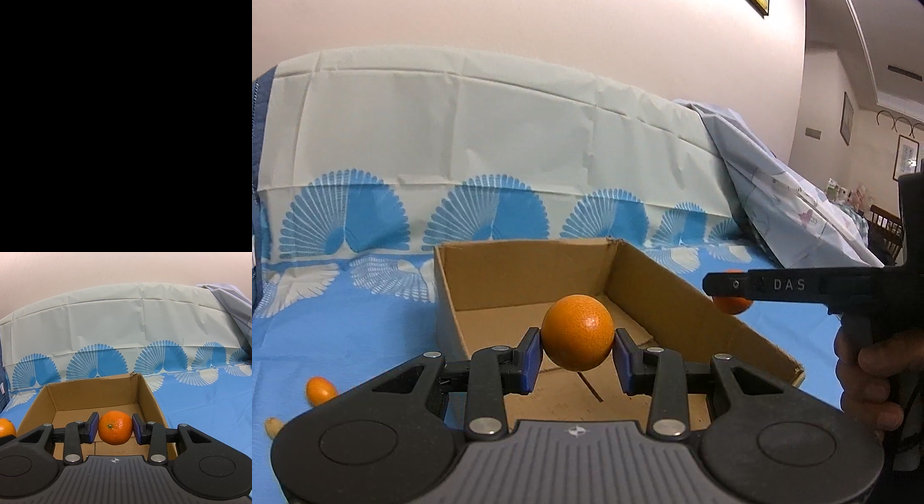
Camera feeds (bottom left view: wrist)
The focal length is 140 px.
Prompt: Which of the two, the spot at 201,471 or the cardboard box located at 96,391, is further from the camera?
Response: The cardboard box located at 96,391 sits farther back.

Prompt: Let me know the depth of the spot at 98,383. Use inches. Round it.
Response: The spot at 98,383 sits about 16in away.

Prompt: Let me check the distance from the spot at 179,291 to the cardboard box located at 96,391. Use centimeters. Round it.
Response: About 61cm.

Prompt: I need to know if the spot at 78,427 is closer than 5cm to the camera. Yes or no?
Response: No

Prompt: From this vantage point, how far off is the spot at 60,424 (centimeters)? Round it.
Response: Somewhere near 37cm.

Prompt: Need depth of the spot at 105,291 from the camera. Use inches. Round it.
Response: Looks like 22in.

